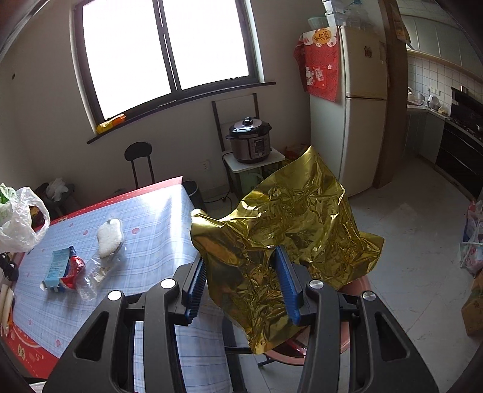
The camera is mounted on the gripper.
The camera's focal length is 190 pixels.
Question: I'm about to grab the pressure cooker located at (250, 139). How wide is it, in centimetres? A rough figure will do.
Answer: 28 centimetres

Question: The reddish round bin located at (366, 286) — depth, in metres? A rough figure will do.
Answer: 0.27 metres

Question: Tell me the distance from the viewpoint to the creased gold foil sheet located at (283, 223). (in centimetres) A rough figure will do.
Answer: 13 centimetres

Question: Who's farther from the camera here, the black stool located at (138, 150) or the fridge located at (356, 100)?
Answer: the black stool

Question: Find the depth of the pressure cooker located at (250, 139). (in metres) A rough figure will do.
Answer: 1.12 metres

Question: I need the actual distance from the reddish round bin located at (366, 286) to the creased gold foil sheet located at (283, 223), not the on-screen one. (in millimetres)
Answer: 297 millimetres

